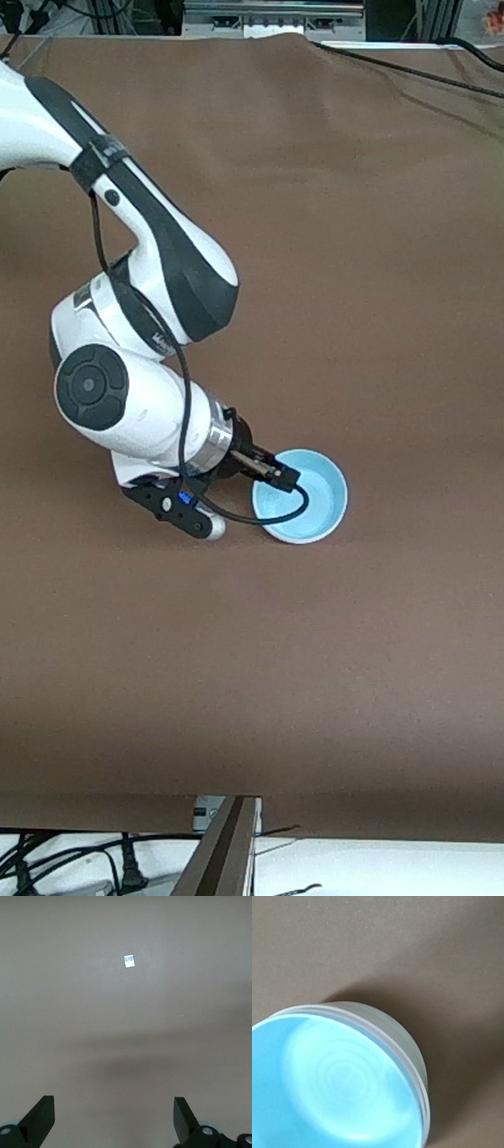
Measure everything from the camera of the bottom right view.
**Question:** So which is further, the spot at (501, 1060) or the white bowl at (409, 1072)? Use a full sentence.
**Answer:** In this photo, of the spot at (501, 1060) and the white bowl at (409, 1072), the more distant one is the spot at (501, 1060).

**Question:** i need the depth for the spot at (452, 1144)
Use a full sentence.
**Answer:** The spot at (452, 1144) has a depth from the camera of 260 mm.

**Question:** Camera-to-spot at (468, 1027) range? Use a full sentence.
**Answer:** The spot at (468, 1027) lies at roughly 231 mm from the camera.

**Question:** How far does the spot at (280, 907) lie from the point of view of this shot? Use a full sentence.
**Answer:** Judging by eye, the spot at (280, 907) is 248 mm from the camera.

**Question:** what is distance of the spot at (365, 899) to the camera
Use a full sentence.
**Answer:** The depth of the spot at (365, 899) is 228 mm.

**Question:** What is the direct line distance between the white bowl at (409, 1072) and the spot at (501, 1060)? Use a full sentence.
**Answer:** The distance of the white bowl at (409, 1072) from the spot at (501, 1060) is about 65 mm.

**Question:** Distance of the spot at (322, 925) from the lens? Use a full sentence.
**Answer:** The camera sees the spot at (322, 925) at a depth of 242 mm.

